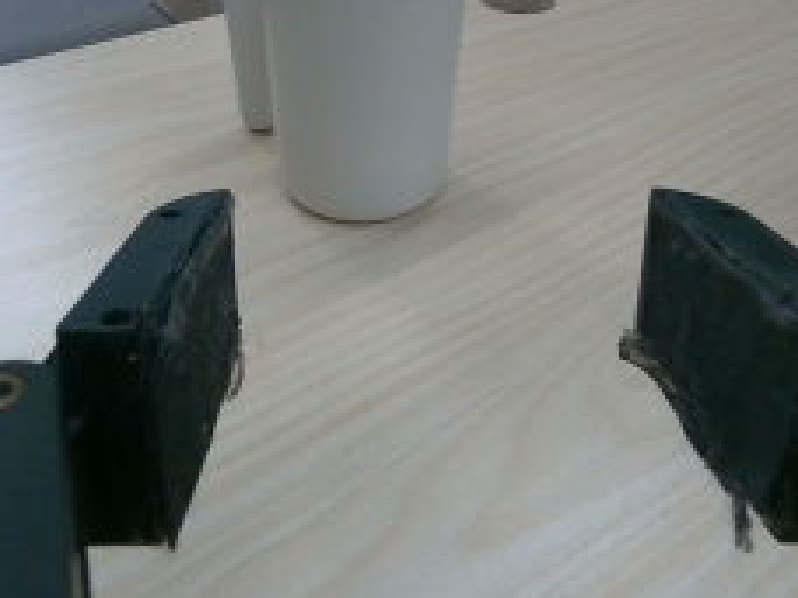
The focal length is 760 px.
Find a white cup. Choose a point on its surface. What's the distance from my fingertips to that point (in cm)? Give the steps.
Where the fingertips would meet: at (441, 239), depth ≈ 11.4 cm
White cup: at (365, 68), depth ≈ 25.3 cm
Ahead = object depth - fingertip depth = 25.3 - 11.4 = 13.9 cm
Right of the fingertips ≈ -1.3 cm
Down from the fingertips ≈ -4.8 cm
Distance = √(ahead² + right² + down²) = √(13.9² + (-1.3)² + (-4.8)²) = 14.8 cm
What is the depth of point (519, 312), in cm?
25.8
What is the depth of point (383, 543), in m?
0.190
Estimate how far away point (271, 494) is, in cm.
20.0
